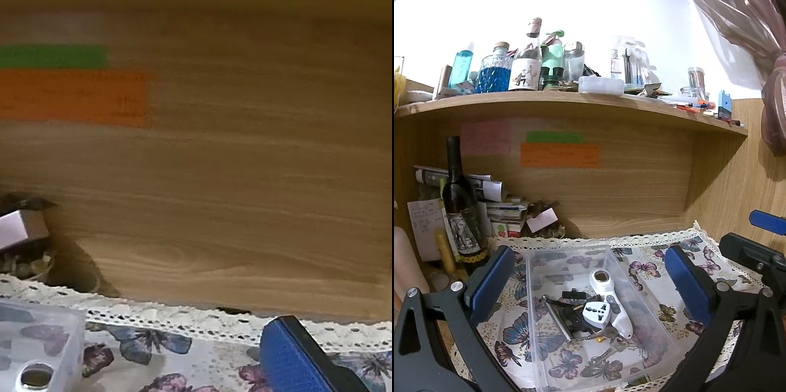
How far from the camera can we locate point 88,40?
1.489ft

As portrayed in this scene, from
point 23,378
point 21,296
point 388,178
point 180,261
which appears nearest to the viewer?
point 23,378

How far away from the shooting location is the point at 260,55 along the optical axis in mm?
451

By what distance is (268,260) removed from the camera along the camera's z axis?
0.522 m

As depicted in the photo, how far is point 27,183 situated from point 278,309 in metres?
0.348

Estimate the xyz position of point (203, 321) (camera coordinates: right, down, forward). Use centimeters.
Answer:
(1.2, 13.2, 45.8)

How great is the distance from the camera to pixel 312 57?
447mm

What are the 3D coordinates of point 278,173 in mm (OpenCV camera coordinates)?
(93, -25, 490)

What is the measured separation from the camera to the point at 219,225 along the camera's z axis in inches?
20.20

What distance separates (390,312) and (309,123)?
240 millimetres

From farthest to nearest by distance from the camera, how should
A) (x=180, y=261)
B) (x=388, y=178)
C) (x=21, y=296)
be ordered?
(x=180, y=261) → (x=388, y=178) → (x=21, y=296)

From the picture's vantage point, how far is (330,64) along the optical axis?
448 mm

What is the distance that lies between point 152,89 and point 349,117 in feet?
0.724

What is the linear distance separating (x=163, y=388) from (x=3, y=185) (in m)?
0.316

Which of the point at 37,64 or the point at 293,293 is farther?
the point at 293,293

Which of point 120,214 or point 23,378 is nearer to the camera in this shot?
point 23,378

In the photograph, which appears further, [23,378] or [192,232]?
[192,232]

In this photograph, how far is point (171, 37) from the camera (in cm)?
44.9

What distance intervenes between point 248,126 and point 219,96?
0.046 m

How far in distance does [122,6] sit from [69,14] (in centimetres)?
7.6

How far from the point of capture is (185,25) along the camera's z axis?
1.458 ft

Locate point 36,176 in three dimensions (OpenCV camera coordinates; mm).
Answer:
(-191, -24, 508)

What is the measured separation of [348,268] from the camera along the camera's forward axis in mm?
517
